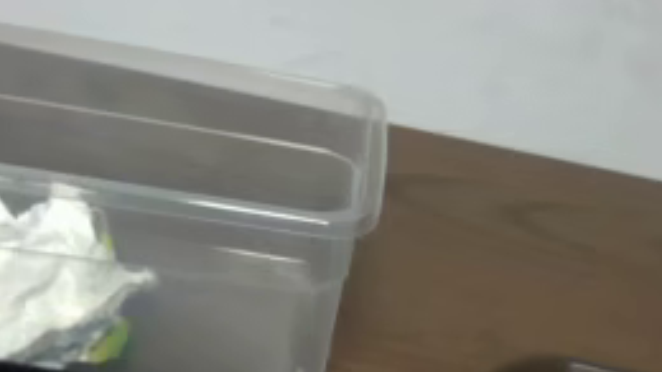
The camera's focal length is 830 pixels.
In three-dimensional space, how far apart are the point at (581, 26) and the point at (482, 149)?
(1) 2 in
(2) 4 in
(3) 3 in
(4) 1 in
(2) 4 in
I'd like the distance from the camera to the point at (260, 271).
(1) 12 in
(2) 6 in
(1) 12 in
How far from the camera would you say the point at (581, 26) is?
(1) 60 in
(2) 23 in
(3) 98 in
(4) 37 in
(2) 23 in
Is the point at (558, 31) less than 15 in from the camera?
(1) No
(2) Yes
(1) No
